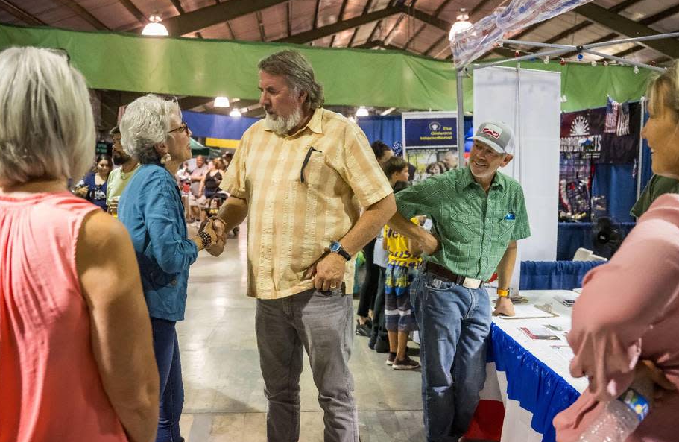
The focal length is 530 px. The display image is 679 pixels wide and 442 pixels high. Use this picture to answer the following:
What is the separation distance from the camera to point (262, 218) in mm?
2036

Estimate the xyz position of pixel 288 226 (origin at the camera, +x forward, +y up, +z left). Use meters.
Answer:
(2.00, -0.02, 0.19)

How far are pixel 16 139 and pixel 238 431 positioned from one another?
255 centimetres

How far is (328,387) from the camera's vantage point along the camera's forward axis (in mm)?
2060

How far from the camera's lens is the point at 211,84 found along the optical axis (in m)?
6.40

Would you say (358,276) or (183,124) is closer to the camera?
(183,124)

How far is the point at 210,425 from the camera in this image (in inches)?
123

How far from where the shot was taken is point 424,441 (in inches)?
116

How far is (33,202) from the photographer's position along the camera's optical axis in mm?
887

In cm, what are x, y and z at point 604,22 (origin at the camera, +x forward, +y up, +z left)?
(916, 345, -460)

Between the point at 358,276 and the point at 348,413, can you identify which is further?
the point at 358,276

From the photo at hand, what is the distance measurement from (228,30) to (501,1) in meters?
5.69

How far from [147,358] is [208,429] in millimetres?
2319

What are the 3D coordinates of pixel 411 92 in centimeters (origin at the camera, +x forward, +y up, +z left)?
(675, 165, -92)

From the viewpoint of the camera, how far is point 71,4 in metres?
7.49

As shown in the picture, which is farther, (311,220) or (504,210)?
(504,210)

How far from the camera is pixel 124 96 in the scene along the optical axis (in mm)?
10932

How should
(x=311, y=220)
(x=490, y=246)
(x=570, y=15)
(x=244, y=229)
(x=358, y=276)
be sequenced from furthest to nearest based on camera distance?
(x=244, y=229) → (x=570, y=15) → (x=358, y=276) → (x=490, y=246) → (x=311, y=220)

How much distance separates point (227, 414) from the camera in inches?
129

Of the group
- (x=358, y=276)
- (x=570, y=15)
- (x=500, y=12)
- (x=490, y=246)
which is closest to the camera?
(x=490, y=246)

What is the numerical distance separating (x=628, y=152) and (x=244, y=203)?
211 inches

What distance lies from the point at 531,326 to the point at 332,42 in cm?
1486

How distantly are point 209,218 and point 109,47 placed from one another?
4.82 meters
